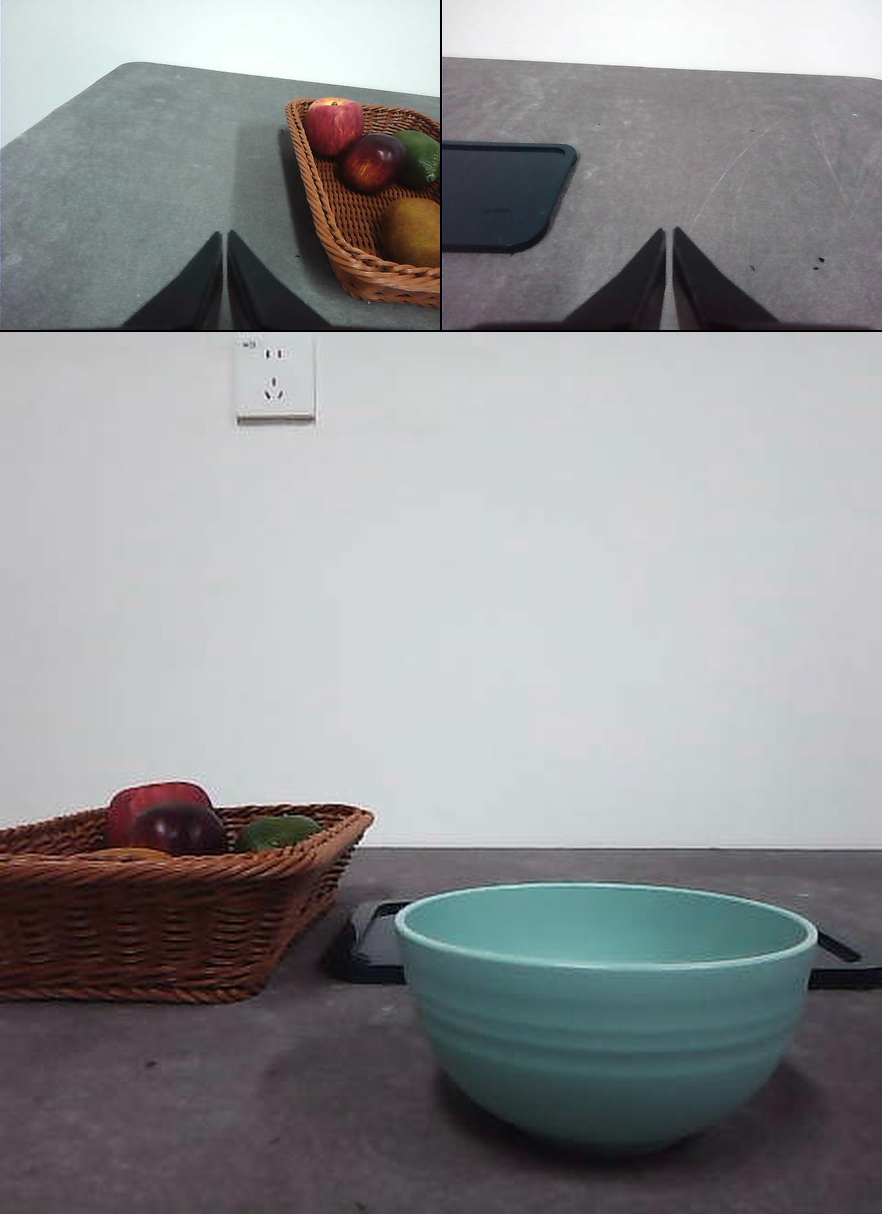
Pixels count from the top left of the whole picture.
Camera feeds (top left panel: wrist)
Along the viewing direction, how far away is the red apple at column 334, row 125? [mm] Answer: 358 mm
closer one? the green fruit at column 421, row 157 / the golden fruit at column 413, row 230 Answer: the golden fruit
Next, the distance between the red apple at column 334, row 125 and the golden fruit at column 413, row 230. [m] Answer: 0.153 m
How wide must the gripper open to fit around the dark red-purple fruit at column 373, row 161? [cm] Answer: 6.8 cm
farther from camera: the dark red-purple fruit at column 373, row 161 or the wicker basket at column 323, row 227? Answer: the dark red-purple fruit
